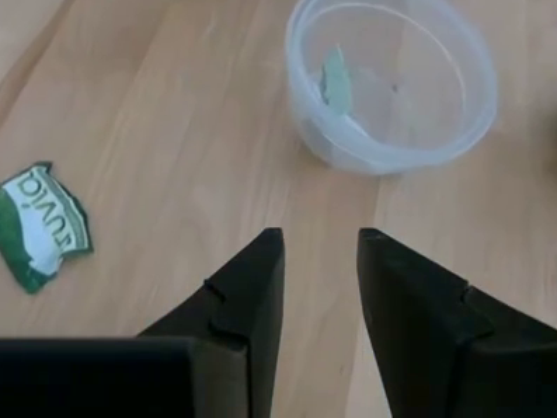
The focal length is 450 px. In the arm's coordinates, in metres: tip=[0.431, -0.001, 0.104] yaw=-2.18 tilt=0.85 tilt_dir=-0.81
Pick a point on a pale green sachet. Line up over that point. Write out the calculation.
Pale green sachet: at (34, 216)
Spot straight below the gripper: (244, 315)
Offset right in the picture ≈ -0.094 m
Offset up in the picture ≈ 0.035 m
Picture right, in the arm's axes = (cos(yaw), sin(yaw)) = (cos(-2.18), sin(-2.18)) = (-0.572, -0.820)
Picture up, in the arm's axes = (-sin(yaw), cos(yaw)) = (0.820, -0.572)
Move = offset right · picture right + offset up · picture up = -0.094 · (-0.572, -0.820) + 0.035 · (0.820, -0.572) = (0.082, 0.057) m
New position = tip + move = (0.431, -0.001) + (0.082, 0.057) = (0.513, 0.056) m
Length of the move = √(0.082² + 0.057²) = 0.100 m
Lined up to begin with (within 0.02 m)? 0.100 ≥ 0.02, so no
